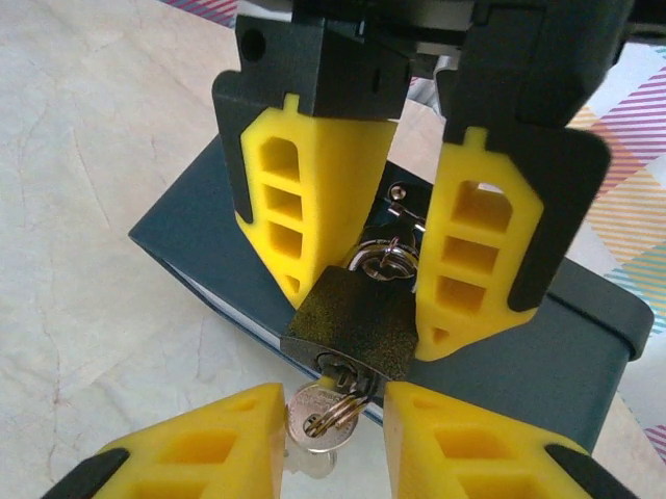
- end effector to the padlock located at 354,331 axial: 1.4 cm
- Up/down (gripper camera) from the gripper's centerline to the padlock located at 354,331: up
